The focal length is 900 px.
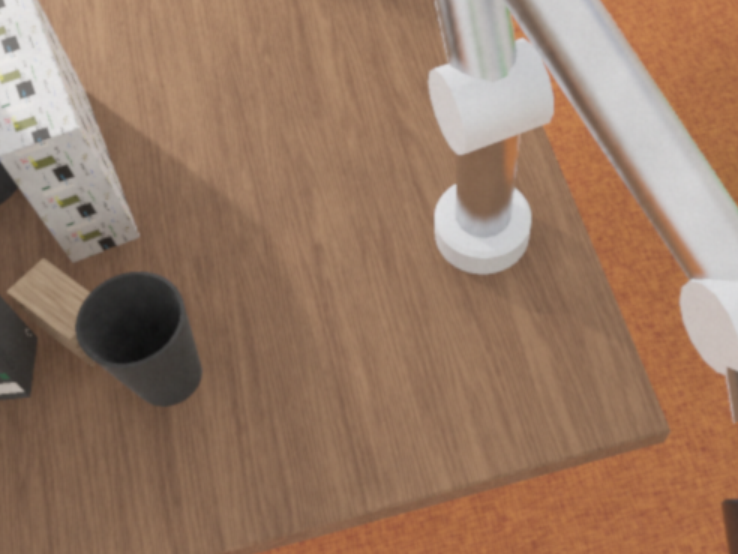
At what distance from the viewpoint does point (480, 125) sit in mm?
621

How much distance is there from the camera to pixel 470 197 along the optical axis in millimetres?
722

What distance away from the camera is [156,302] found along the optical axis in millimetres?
721

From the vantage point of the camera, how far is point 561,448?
2.314 ft

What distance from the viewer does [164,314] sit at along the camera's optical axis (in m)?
0.73

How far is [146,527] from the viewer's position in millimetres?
702

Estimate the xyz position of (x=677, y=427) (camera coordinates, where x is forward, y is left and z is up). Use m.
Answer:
(1.489, -0.522, -0.254)

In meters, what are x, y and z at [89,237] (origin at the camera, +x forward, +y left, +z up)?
(0.808, 0.243, 0.034)

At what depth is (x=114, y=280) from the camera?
27.25 inches

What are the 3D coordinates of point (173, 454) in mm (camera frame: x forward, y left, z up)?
(730, 155, -141)

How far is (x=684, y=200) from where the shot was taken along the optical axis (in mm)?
530

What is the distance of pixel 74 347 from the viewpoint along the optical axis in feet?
2.45
